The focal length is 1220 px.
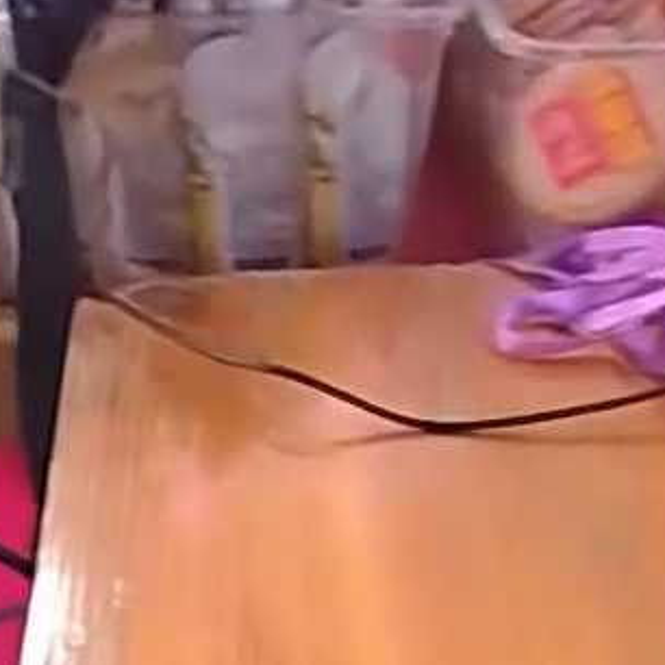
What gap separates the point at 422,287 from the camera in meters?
0.527

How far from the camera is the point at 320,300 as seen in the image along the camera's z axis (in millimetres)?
526

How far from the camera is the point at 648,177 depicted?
55.8cm

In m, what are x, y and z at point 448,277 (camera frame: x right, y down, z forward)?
(0.051, -0.024, 0.538)

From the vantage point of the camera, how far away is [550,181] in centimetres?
56.7

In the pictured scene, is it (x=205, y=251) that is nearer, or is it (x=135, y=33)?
(x=135, y=33)

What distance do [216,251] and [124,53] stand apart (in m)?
0.109

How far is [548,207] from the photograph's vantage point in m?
0.579

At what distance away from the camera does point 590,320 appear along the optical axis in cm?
49.9

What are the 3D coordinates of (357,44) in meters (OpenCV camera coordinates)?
(0.012, -0.126, 0.560)

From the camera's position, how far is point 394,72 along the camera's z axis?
1.937 feet

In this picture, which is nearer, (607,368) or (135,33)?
(607,368)

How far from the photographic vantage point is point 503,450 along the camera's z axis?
17.59 inches

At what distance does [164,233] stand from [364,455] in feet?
0.647

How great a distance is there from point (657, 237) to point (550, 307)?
53 mm

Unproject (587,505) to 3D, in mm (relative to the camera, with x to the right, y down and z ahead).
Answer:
(96, 65, 450)

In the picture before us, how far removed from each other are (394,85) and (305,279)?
12.1cm

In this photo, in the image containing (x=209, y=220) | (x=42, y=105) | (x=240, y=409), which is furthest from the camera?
(x=209, y=220)

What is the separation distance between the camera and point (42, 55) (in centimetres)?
50.6

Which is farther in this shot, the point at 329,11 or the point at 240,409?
the point at 329,11

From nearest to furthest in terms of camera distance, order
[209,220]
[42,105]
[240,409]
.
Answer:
[240,409] < [42,105] < [209,220]

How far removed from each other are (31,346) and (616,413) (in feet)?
0.922
